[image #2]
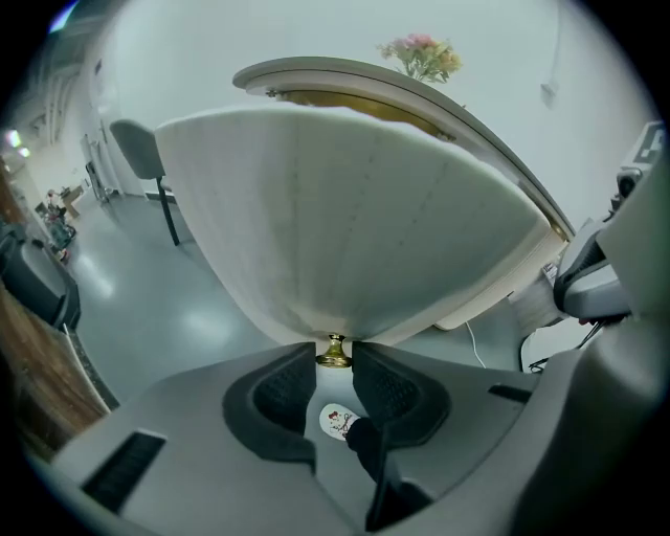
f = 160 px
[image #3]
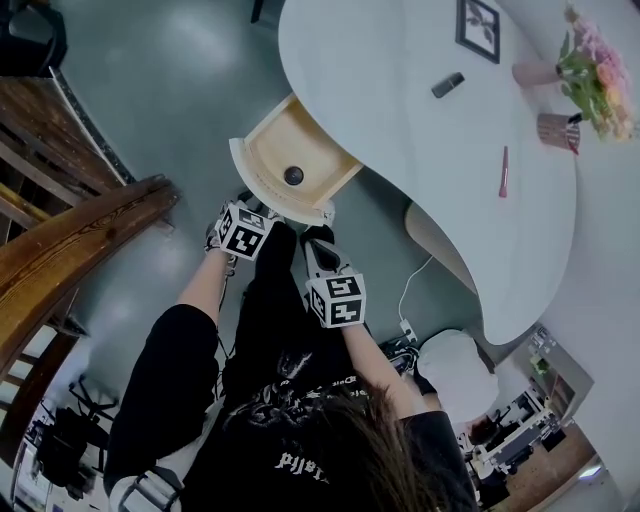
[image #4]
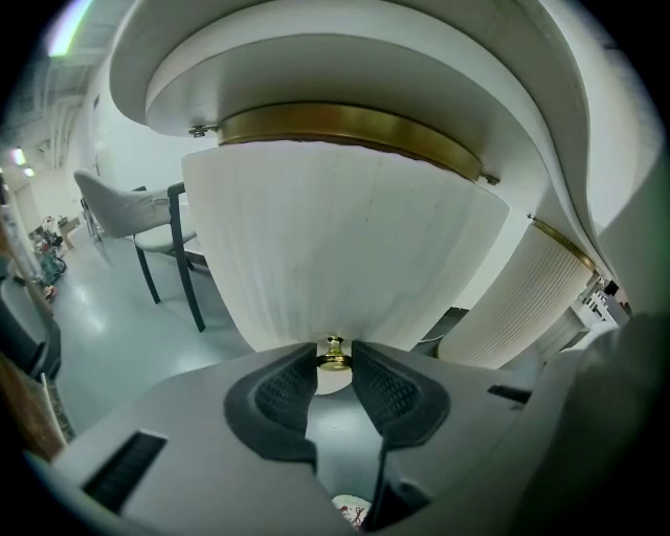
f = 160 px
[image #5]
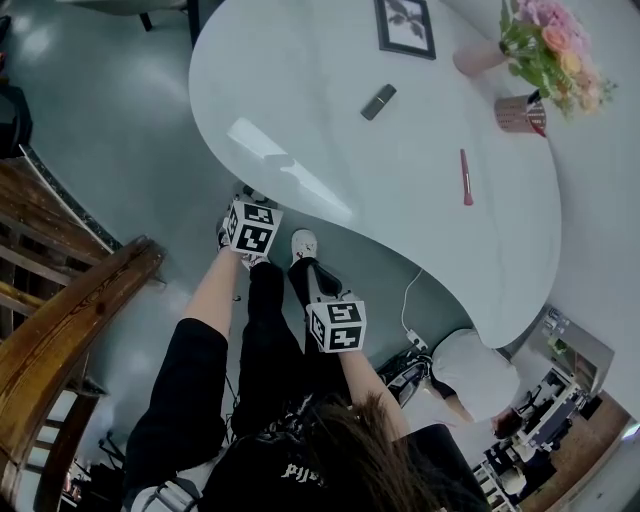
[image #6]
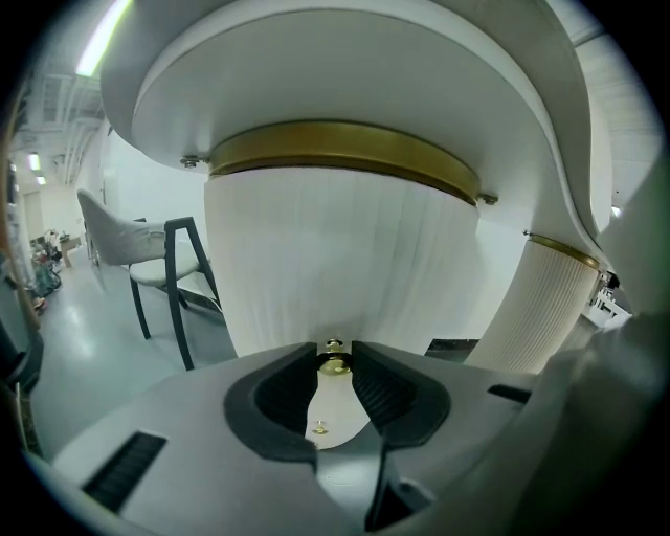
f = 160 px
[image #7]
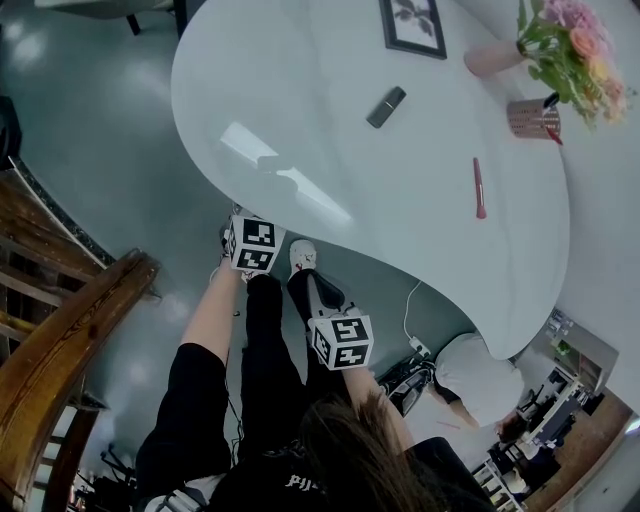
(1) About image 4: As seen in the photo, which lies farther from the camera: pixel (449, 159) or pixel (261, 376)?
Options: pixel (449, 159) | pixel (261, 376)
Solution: pixel (449, 159)
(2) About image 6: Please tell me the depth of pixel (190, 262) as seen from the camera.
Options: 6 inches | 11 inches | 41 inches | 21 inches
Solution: 21 inches
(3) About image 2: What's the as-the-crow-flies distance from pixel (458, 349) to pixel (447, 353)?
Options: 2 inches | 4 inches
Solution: 4 inches
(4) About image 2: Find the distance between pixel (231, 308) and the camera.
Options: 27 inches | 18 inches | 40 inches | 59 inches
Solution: 27 inches
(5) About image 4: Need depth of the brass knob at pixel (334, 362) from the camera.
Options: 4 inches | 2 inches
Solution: 4 inches
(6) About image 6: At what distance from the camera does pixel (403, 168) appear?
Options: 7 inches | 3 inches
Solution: 3 inches
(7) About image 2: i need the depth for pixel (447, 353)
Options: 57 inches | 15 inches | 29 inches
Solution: 29 inches
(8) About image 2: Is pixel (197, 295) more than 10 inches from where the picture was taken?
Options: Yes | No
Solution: Yes
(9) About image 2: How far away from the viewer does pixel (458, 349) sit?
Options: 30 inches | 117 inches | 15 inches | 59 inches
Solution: 30 inches
